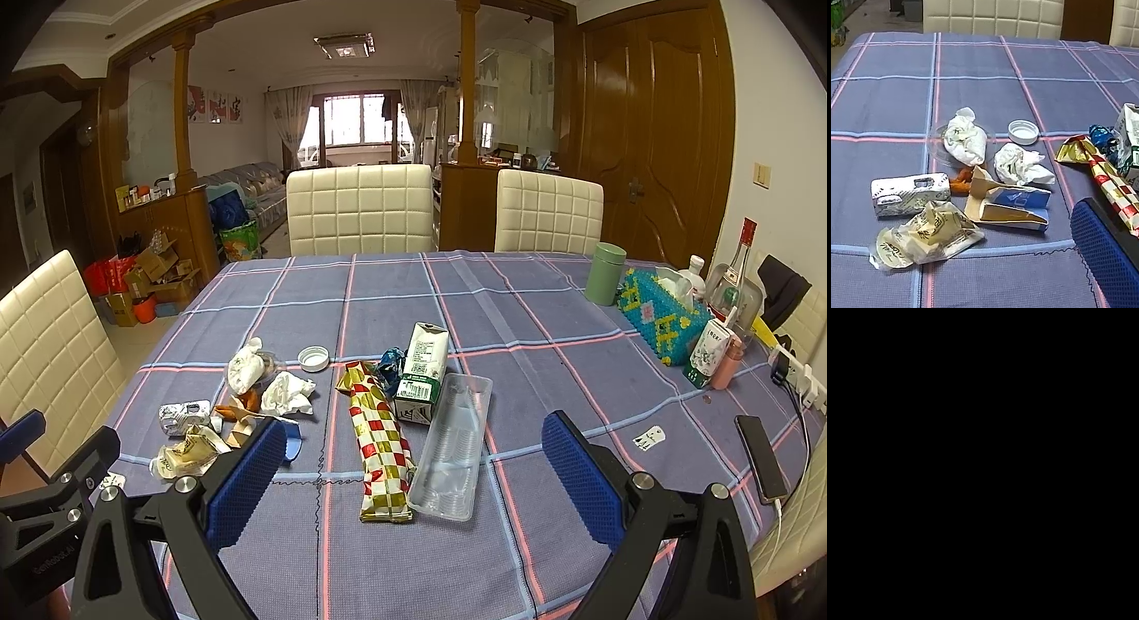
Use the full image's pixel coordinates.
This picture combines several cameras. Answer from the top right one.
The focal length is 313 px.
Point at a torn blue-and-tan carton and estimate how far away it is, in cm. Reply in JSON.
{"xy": [1012, 204], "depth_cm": 28.2}
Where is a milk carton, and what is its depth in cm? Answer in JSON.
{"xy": [1138, 148], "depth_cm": 29.7}
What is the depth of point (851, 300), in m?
0.213
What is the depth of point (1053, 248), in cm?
25.7
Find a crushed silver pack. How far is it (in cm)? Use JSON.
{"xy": [908, 194], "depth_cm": 28.0}
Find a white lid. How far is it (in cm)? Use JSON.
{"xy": [1023, 132], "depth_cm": 39.9}
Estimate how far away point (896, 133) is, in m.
0.400
